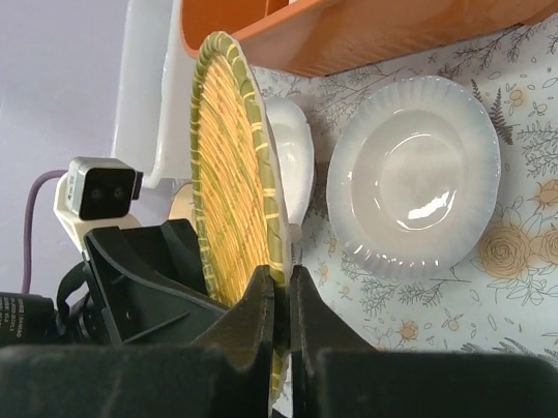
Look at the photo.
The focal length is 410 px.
Prompt: Which is further into the scene, point <485, 309> or point <400, 394>?
Response: point <485, 309>

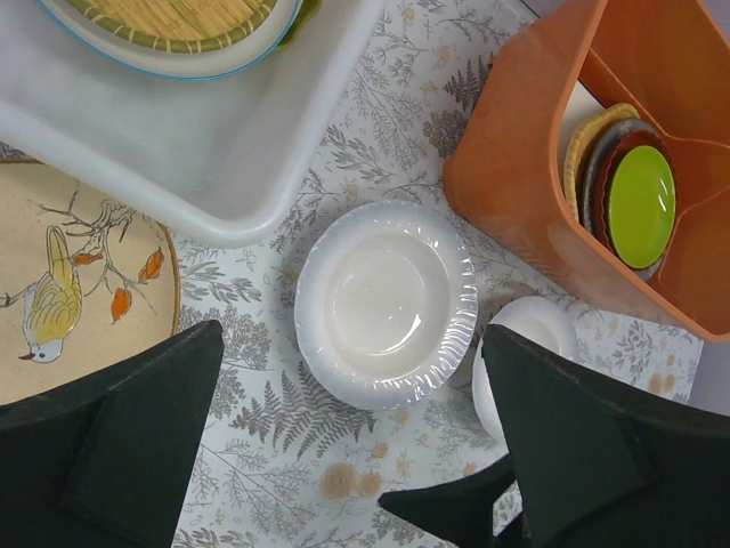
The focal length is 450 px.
Prompt: Which is further into the scene, point <186, 160> or point <478, 457>?
Response: point <478, 457>

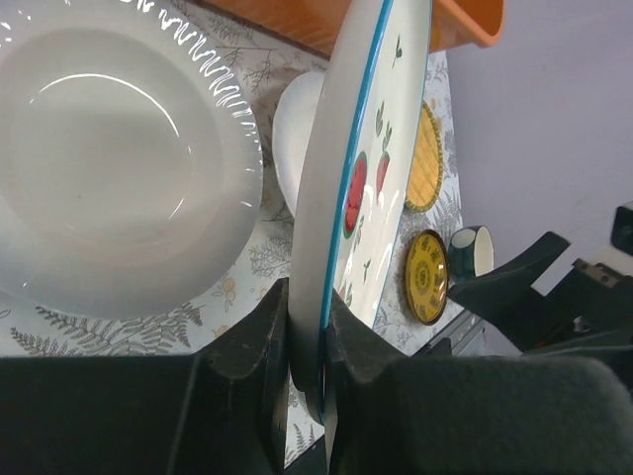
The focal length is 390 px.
Prompt: Which is further into the scene, point <420, 297> or point <264, 331>?
Response: point <420, 297>

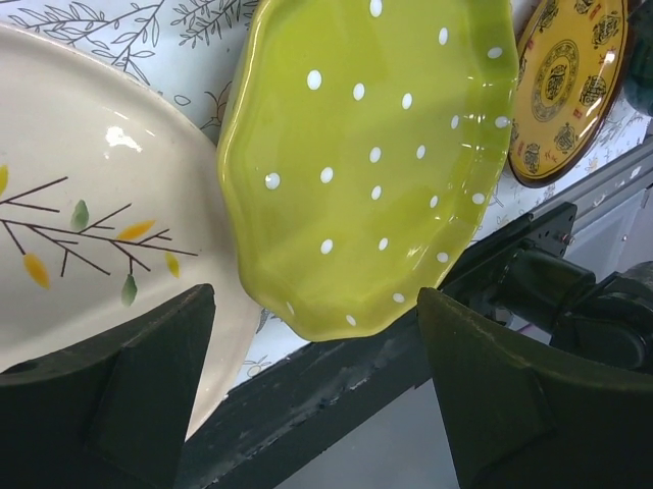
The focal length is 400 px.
Prompt: Which is further into the scene, point <402, 185> or point <318, 474>?
Response: point <318, 474>

